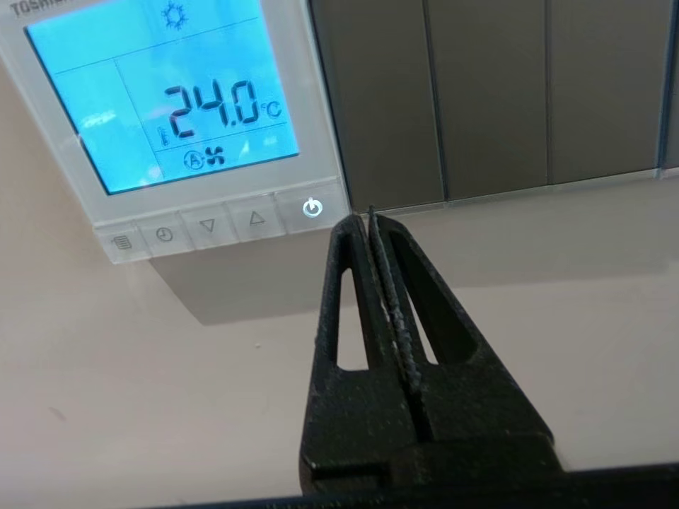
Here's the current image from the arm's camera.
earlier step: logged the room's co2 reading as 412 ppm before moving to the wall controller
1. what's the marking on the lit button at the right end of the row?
it has a glowing white power symbol on it.
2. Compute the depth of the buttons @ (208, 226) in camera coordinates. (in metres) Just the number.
0.141
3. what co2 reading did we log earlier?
the co2 reading logged earlier was 412 ppm.
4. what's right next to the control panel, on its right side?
a row of dark grey switch-like panels
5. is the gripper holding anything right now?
no, its black fingers are closed together with nothing visible between them.
